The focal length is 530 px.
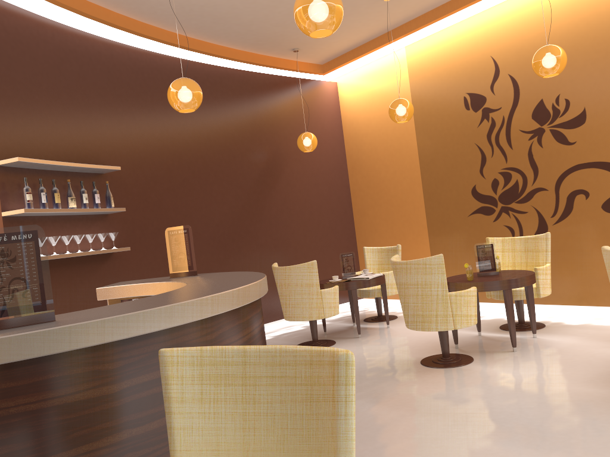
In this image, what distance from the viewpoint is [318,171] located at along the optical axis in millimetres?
8549

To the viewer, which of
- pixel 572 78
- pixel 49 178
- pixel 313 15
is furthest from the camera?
pixel 572 78

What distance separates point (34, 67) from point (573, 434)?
540cm

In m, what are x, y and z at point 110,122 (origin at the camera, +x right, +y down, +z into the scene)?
(-2.18, -1.18, 5.92)

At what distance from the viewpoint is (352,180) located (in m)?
8.89

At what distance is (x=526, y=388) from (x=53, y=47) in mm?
5357

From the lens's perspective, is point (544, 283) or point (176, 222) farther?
point (176, 222)

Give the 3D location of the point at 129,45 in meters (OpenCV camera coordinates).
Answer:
(-2.09, -2.18, 6.28)

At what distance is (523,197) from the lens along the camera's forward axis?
656 cm

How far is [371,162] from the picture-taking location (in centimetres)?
852

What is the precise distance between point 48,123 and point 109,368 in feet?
12.6

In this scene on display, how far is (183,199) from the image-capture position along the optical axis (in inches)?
264

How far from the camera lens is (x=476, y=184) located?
7.06 m

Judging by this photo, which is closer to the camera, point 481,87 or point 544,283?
point 544,283

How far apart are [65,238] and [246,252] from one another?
2832 millimetres

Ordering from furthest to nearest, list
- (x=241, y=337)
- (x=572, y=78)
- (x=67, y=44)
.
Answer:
(x=572, y=78) → (x=67, y=44) → (x=241, y=337)

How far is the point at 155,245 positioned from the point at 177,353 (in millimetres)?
4740

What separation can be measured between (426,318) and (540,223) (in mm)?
2703

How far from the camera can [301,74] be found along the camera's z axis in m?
8.55

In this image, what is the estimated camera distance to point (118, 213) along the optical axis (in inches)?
232

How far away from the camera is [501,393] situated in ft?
12.6

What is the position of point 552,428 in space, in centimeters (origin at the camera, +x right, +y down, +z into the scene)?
(148, 119, 316)

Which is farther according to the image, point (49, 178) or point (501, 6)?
point (501, 6)
